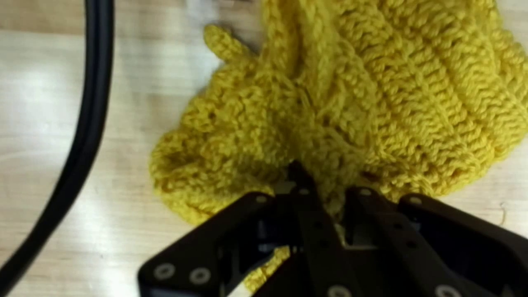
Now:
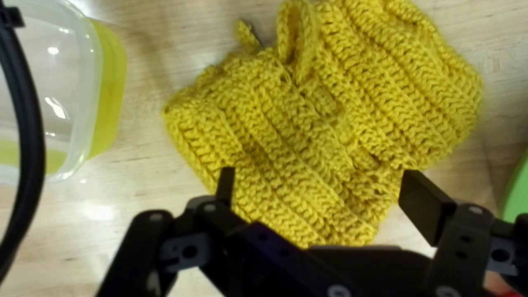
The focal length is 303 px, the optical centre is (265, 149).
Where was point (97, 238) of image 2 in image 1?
out of view
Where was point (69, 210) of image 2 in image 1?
out of view
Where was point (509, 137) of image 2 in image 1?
out of view
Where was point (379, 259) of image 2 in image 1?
on the gripper
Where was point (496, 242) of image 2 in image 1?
on the gripper
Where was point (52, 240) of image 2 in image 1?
out of view
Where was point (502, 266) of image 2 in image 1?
on the gripper
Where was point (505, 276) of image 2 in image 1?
on the gripper
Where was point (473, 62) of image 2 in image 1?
out of view
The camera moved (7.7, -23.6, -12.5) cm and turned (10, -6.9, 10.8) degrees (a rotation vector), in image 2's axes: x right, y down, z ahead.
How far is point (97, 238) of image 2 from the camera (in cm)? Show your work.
Same point in image 1: out of view, so can't triangulate
Depth by eye ~ 26.4 cm
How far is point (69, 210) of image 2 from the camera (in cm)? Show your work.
Same point in image 1: out of view, so can't triangulate
Depth by eye ~ 26.0 cm
